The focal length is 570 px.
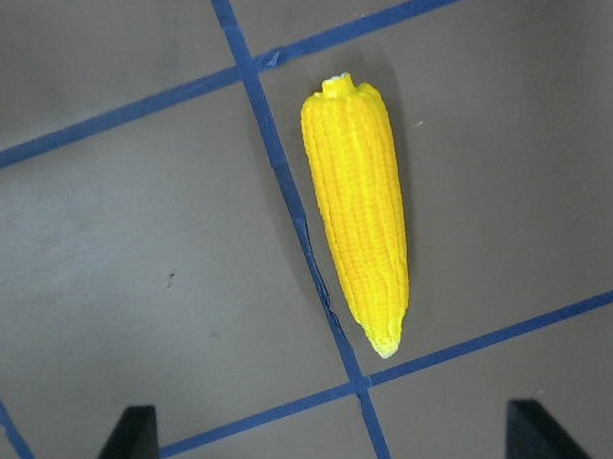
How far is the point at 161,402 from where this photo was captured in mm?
413

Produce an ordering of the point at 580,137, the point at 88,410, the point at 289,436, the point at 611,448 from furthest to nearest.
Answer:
the point at 611,448, the point at 289,436, the point at 88,410, the point at 580,137

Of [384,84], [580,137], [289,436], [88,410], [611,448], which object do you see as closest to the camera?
[384,84]

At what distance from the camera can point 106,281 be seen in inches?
14.87

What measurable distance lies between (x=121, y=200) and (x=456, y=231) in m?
0.223

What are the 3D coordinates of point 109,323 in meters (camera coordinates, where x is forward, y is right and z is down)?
(0.388, -0.134, 0.064)

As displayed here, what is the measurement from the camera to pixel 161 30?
329 millimetres

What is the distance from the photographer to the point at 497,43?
35.5 cm

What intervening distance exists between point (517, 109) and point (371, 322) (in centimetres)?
16.6

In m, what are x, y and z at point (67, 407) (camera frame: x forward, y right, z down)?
(0.406, -0.170, 0.127)

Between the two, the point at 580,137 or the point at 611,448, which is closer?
the point at 580,137

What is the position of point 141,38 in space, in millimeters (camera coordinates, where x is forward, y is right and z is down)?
(330, -97, -112)

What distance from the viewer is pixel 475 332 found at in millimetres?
423

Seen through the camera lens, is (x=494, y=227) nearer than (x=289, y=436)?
Yes

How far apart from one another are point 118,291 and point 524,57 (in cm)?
30.2

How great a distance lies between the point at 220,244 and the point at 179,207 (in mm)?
37

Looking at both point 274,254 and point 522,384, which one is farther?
point 522,384

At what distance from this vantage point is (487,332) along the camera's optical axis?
42.4 cm

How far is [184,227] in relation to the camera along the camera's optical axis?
1.219 ft

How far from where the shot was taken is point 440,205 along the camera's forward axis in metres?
0.387

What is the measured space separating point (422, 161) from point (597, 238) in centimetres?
14.2

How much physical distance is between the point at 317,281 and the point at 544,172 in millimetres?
169

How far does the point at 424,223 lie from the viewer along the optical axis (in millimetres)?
390
